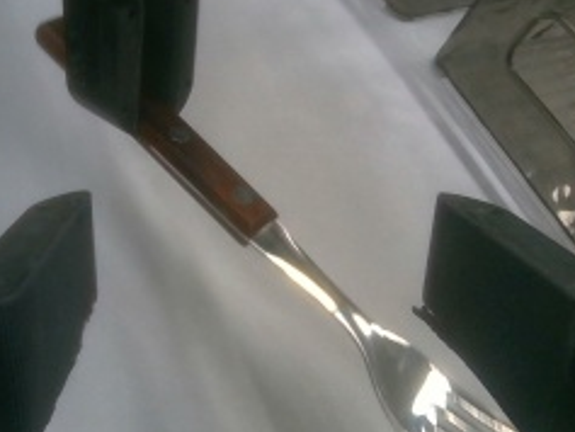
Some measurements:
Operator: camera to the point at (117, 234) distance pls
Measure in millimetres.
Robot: 183 millimetres.
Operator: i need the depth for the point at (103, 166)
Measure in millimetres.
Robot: 195 millimetres.
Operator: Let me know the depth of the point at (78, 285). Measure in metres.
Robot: 0.084 metres.
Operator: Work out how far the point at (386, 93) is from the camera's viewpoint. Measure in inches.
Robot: 10.5 inches.
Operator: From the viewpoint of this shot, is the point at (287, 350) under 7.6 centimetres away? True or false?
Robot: False.
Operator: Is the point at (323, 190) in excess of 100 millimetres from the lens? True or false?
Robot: True.
